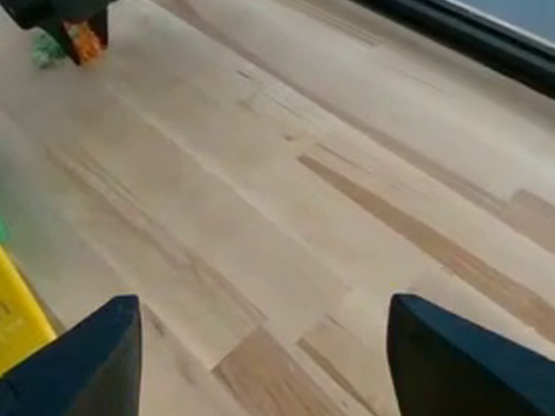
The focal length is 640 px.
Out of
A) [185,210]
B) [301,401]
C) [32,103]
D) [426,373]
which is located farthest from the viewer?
[32,103]

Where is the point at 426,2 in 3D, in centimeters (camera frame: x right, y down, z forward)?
(10.6, -14.8, 47.3)

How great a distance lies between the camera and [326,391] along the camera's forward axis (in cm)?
33.0

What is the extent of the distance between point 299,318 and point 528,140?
18.2cm

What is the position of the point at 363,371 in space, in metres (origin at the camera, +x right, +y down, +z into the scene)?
(0.044, 0.085, 0.334)

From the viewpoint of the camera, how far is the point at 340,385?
0.331 metres

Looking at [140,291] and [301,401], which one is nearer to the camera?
[301,401]

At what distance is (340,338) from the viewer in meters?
0.345

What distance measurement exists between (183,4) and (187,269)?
25.6 cm

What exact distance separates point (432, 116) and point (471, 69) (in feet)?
0.165

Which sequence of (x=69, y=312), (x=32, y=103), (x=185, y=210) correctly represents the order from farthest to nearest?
(x=32, y=103), (x=185, y=210), (x=69, y=312)

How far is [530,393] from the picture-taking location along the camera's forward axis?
72 millimetres

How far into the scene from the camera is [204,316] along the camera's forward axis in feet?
1.186

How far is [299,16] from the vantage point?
1.644ft

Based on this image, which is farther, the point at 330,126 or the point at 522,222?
the point at 330,126

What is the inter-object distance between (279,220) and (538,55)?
20.1cm

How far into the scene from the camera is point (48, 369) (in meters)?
0.073

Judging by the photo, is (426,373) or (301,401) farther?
(301,401)

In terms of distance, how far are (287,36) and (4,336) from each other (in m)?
0.295

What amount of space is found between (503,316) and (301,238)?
0.386 feet

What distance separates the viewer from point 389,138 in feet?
1.380

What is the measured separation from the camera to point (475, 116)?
422 millimetres

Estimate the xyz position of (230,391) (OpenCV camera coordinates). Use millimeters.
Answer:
(-26, 97, 335)
